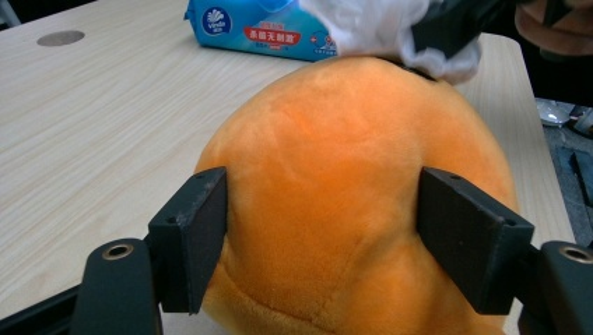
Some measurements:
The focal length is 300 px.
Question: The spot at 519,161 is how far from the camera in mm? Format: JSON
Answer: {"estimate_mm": 221}

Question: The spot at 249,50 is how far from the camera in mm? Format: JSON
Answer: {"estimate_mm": 331}

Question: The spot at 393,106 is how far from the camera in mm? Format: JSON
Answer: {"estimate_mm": 92}

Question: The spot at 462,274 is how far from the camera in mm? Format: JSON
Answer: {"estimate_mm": 75}

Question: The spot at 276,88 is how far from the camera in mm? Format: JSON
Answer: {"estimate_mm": 101}

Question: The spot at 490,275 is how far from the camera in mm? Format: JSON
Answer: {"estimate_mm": 67}

